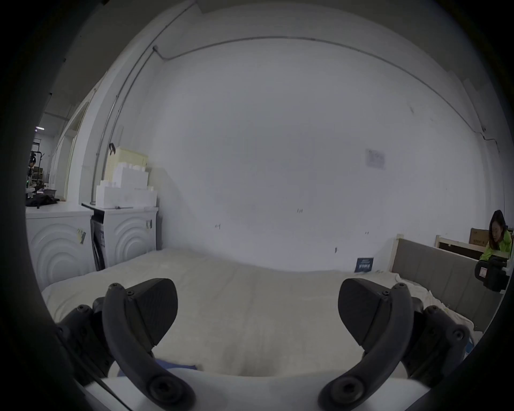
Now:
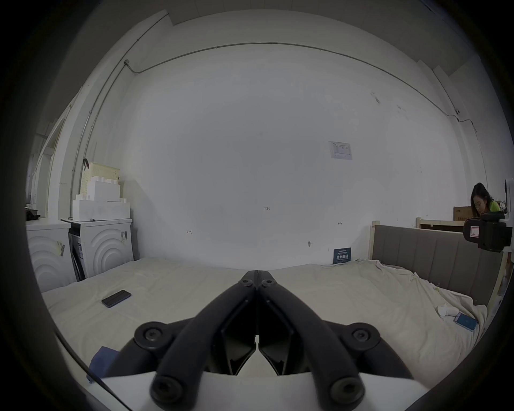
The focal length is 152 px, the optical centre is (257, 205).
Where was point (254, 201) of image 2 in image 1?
[287, 202]
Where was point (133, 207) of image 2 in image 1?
[160, 195]
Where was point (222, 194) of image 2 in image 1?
[255, 192]
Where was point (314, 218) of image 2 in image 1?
[344, 225]
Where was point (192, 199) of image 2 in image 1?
[224, 194]
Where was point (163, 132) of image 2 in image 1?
[195, 122]
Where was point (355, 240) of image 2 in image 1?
[378, 251]
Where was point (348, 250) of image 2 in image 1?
[371, 260]
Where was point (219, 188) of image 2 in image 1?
[253, 186]
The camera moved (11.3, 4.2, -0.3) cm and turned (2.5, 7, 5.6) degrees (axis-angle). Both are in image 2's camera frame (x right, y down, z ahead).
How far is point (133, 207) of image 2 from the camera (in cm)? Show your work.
Same point in image 1: (160, 195)
Lens distortion: too large to triangulate
Depth by eye: about 120.5 cm
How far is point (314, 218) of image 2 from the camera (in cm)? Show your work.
Same point in image 1: (344, 225)
Lens distortion: too large to triangulate
Depth by eye: about 115.3 cm
